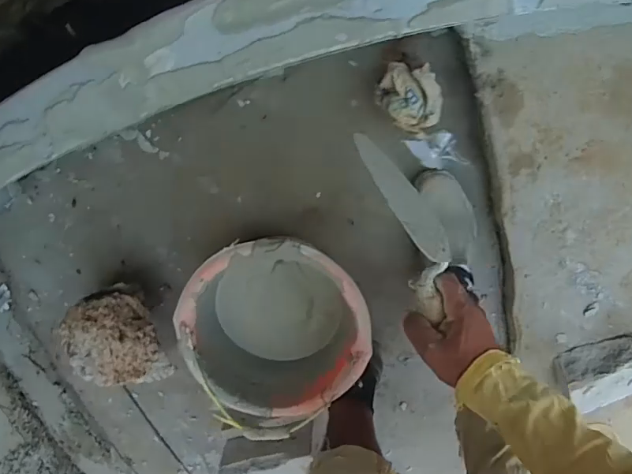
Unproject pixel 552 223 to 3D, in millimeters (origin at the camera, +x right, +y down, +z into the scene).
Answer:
(392, -27, 743)

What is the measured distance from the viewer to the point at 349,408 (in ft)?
2.527

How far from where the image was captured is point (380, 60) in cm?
72.2

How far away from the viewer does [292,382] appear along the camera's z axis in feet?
2.528

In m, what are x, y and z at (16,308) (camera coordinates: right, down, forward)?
(-0.655, 0.137, 0.899)

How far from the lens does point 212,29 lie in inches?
18.35

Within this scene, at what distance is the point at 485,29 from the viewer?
0.625 m

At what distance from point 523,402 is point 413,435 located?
65.8 cm

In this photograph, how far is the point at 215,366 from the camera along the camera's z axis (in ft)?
2.507

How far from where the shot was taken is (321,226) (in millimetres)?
841

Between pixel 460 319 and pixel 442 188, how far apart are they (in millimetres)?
355

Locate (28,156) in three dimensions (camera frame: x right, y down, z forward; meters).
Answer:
(-0.364, -0.105, 0.526)

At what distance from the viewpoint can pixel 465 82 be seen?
2.371 feet

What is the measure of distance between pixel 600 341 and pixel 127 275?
0.943 metres

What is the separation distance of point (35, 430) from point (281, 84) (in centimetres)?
97.3

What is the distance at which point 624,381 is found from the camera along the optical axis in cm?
75.9
